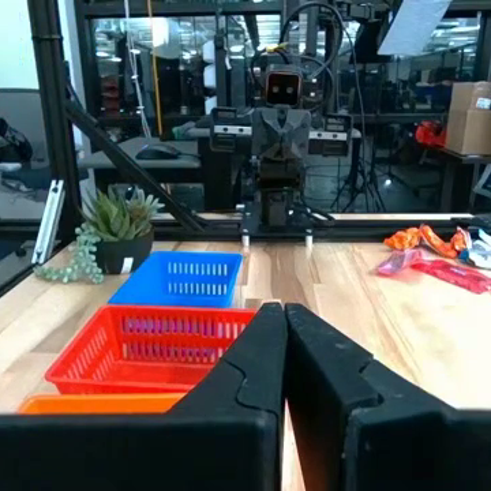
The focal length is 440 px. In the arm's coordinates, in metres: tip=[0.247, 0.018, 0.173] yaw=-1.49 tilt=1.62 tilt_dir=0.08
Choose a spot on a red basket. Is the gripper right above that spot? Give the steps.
Red basket: at (145, 348)
Spot straight below the gripper: below the picture
Offset right in the picture ≈ -0.105 m
Offset up in the picture ≈ 0.272 m
Picture right, in the arm's axes = (cos(yaw), sin(yaw)) = (cos(-1.49), sin(-1.49)) = (0.081, -0.997)
Picture up, in the arm's axes = (-sin(yaw), cos(yaw)) = (0.997, 0.081)
Move = offset right × picture right + offset up × picture up = -0.105 × (0.081, -0.997) + 0.272 × (0.997, 0.081) = (0.263, 0.127) m
Goal = tip + move = (0.247, 0.018) + (0.263, 0.127) = (0.510, 0.145) m
Distance to move = √(0.263² + 0.127²) = 0.292 m
Lined up (within 0.02 m)? 0.292 ≥ 0.02, so no
